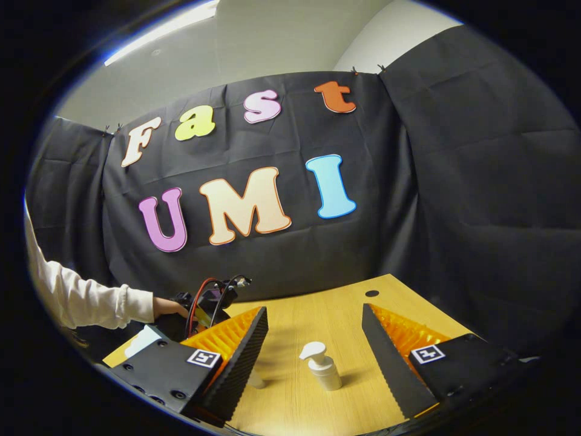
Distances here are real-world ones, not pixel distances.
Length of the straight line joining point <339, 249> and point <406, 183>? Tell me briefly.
Roughly 49.4 cm.

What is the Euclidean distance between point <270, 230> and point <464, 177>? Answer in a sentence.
I'd say 84.0 cm.

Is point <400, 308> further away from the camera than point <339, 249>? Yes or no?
no

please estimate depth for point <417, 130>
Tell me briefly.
Close to 70.5 cm.

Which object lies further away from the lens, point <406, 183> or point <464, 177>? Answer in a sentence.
Point <406, 183> is more distant.

